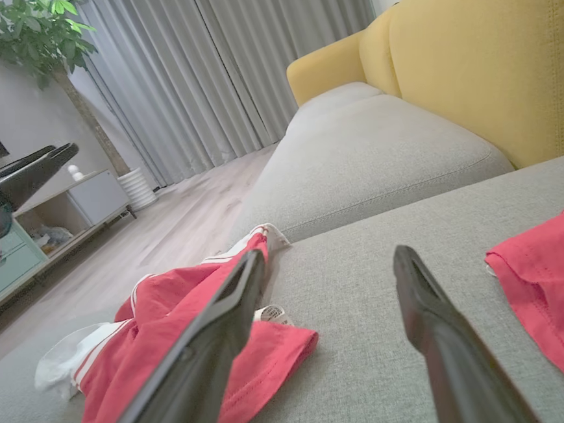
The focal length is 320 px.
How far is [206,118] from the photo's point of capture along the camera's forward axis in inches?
146.88

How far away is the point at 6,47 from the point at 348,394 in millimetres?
3695

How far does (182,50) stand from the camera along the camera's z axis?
349.2 centimetres

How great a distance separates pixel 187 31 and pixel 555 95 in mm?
3653

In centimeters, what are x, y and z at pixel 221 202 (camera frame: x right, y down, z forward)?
(-41.2, -5.6, 232.0)

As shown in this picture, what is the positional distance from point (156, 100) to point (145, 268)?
8.286 ft

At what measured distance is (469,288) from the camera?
8.19 inches

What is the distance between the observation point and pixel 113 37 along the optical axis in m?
3.517

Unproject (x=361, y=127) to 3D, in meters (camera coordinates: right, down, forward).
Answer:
(0.224, -0.237, 0.902)

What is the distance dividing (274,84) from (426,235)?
350.0 cm

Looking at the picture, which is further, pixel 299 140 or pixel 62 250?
pixel 62 250

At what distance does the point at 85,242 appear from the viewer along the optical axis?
9.977 ft

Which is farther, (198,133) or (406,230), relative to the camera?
(198,133)

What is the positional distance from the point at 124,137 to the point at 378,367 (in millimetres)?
4154

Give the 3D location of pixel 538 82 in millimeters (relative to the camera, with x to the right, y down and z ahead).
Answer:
(365, -187, 420)

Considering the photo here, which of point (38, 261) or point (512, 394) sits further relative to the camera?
point (38, 261)

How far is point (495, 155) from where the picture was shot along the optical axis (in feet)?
1.665

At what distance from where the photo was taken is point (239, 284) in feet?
0.299

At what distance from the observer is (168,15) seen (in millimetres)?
3381

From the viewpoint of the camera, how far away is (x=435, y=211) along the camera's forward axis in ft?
1.105

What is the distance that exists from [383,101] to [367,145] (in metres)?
0.592

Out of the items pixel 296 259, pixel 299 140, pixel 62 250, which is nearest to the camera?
pixel 296 259

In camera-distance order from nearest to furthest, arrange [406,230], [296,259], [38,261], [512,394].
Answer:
[512,394] → [406,230] → [296,259] → [38,261]
